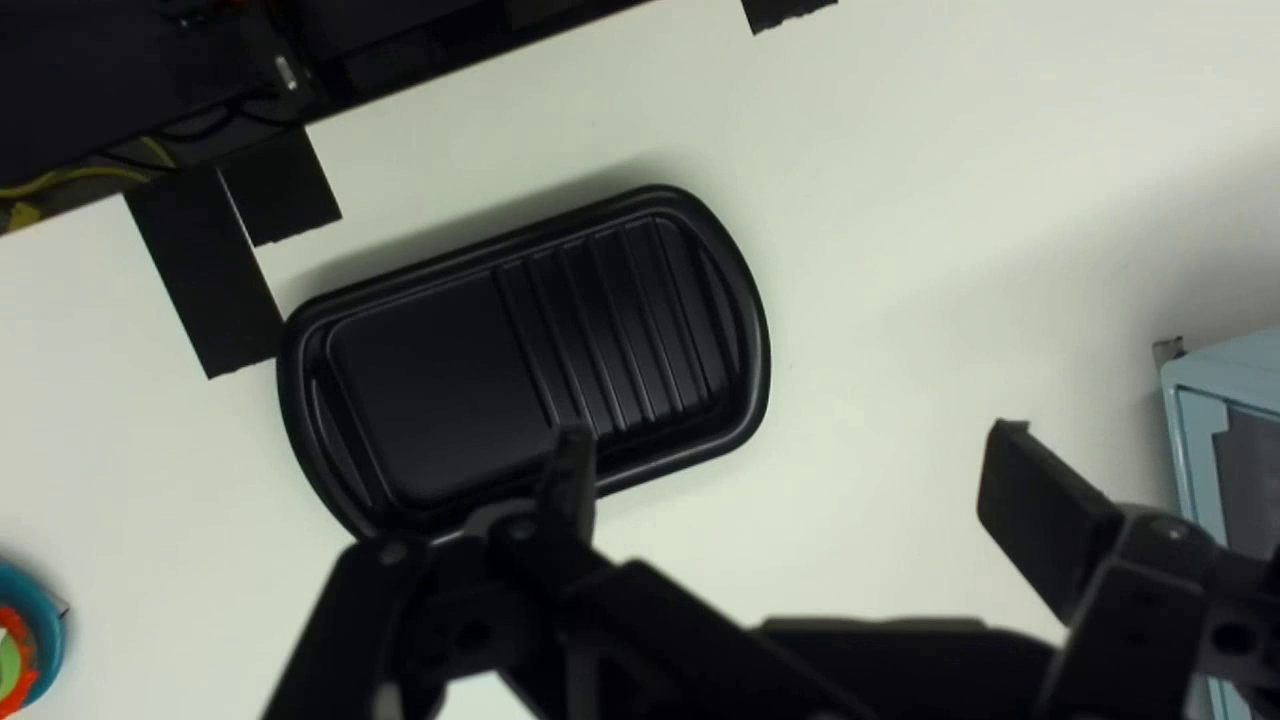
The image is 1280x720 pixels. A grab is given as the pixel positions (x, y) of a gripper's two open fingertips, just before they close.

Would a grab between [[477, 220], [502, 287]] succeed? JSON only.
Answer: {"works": true}

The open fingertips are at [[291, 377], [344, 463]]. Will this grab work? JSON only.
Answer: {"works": false, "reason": "too_narrow"}

